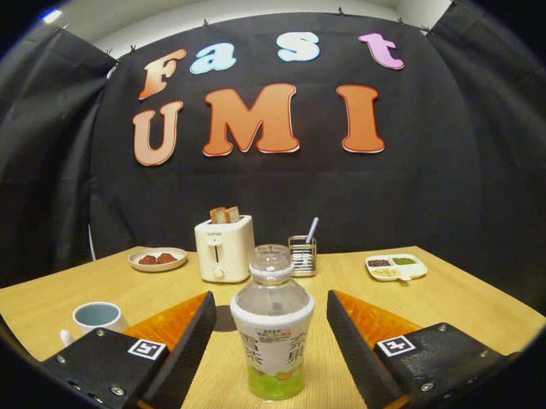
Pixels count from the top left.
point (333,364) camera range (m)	0.202
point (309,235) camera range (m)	0.555
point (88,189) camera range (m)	0.851
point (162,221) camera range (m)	0.806
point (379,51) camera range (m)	0.643
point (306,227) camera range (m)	0.703
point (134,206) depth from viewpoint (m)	0.830
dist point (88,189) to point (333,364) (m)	1.266
